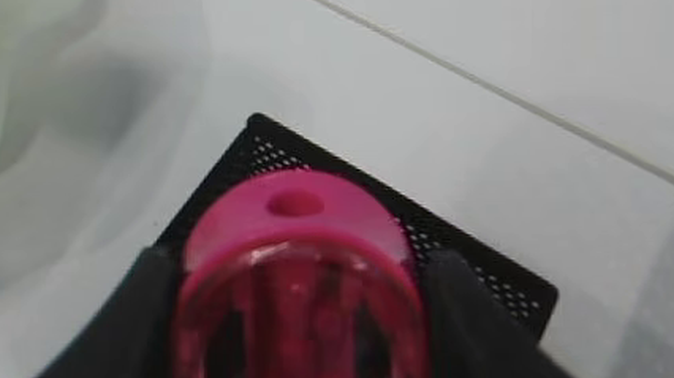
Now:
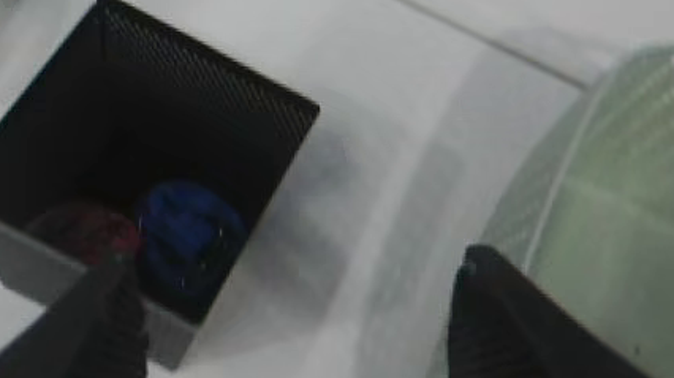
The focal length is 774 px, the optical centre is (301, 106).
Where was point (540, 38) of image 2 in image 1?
out of view
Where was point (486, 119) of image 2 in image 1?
out of view
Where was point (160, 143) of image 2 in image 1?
hidden
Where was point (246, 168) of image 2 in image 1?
hidden
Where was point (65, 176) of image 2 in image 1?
hidden
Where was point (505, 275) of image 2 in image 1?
on the gripper
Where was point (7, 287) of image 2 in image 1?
out of view
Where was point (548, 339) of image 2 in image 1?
on the gripper
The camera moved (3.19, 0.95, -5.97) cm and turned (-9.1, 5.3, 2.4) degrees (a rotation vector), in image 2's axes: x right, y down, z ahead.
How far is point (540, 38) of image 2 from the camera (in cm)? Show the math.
Same point in image 1: out of view, so can't triangulate
Estimated depth: about 38.1 cm
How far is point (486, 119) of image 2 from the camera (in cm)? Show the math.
Same point in image 1: out of view, so can't triangulate
Estimated depth: about 35.6 cm
